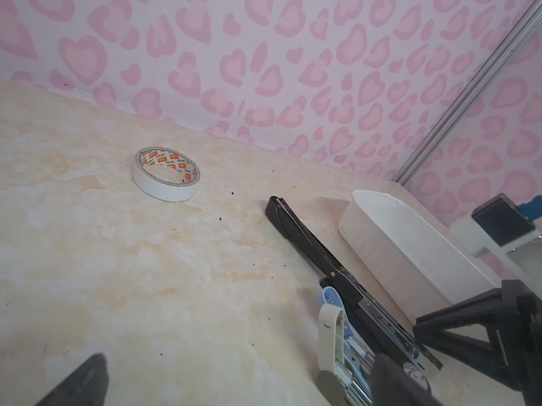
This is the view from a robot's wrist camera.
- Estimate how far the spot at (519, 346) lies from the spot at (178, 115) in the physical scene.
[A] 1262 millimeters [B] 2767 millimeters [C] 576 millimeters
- C
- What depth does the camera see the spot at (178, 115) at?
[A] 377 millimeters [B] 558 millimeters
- B
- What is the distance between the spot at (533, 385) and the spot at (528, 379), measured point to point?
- 6 millimeters
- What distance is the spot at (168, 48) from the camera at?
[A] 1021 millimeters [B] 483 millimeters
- B
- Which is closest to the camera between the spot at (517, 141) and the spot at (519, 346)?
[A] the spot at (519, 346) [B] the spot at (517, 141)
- A
